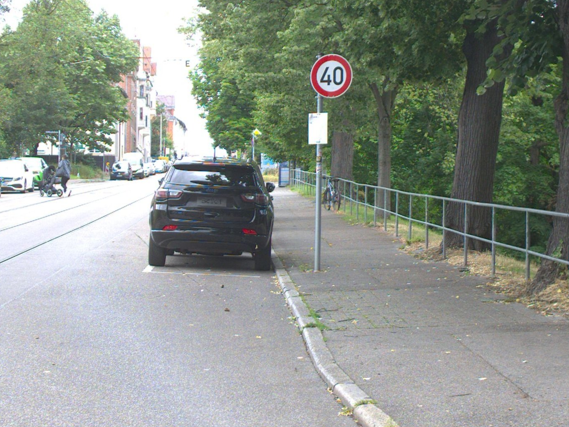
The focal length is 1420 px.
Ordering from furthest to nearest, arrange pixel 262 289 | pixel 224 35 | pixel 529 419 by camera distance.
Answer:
pixel 224 35
pixel 262 289
pixel 529 419

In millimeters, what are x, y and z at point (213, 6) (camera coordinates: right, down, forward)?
(-1820, -5265, 36538)

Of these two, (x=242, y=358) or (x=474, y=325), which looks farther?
(x=474, y=325)

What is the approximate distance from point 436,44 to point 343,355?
11443mm

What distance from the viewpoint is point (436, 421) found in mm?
8192

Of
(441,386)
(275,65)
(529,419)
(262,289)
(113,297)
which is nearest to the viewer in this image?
(529,419)

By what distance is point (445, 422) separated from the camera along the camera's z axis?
26.5 ft

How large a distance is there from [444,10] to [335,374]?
41.0 feet

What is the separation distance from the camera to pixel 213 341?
12.2 metres

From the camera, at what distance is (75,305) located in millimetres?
14771

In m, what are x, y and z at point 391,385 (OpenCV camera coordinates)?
(0.72, 1.14, 9.59)

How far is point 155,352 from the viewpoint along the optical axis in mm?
11444

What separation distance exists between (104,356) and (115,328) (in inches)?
75.1

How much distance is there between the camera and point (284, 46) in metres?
34.3

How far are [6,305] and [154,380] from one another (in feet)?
16.1

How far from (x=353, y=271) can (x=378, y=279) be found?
1.51 metres

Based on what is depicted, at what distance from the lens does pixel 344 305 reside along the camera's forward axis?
49.5 feet

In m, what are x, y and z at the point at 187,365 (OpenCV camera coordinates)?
(-0.73, 1.14, 10.76)

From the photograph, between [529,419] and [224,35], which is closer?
[529,419]

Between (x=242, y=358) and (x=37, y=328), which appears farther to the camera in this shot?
(x=37, y=328)

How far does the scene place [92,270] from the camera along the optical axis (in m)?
19.3

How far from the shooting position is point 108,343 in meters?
12.0

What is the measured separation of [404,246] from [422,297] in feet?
32.2
